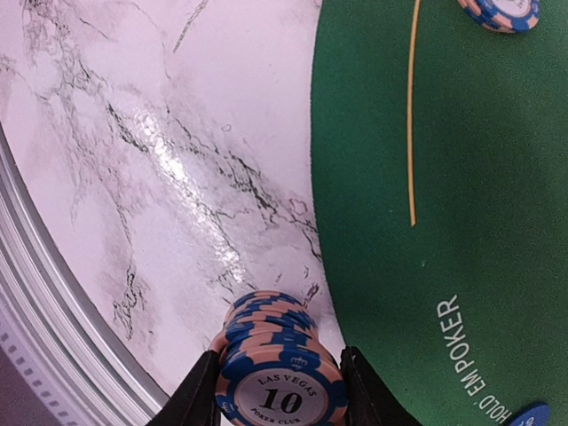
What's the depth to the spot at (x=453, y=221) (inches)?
It's 4.3 inches away.
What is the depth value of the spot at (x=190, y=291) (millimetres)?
Roughly 126 millimetres from the viewpoint.
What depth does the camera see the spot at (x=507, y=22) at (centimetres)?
8.3 centimetres from the camera.
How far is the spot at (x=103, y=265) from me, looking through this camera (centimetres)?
Maybe 12.9 centimetres.
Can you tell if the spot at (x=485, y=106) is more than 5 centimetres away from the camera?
Yes.
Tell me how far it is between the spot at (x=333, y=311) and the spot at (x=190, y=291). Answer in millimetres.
That's roughly 62 millimetres.
